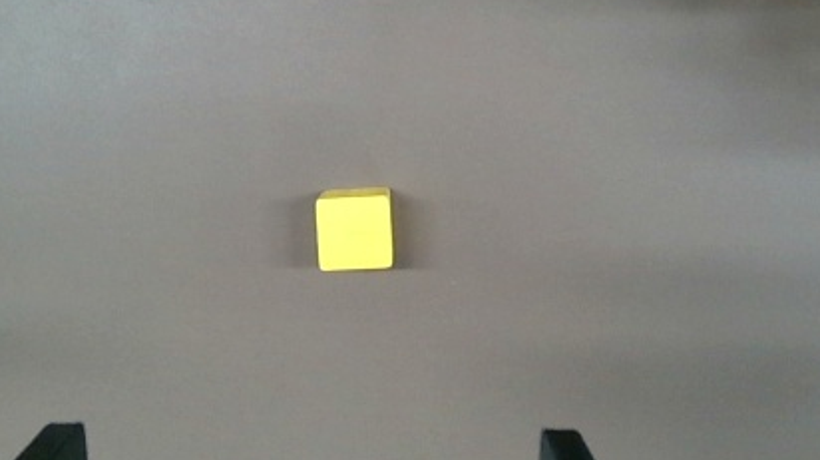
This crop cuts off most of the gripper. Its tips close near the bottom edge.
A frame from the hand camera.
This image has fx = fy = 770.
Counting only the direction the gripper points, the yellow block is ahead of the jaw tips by 36 cm.
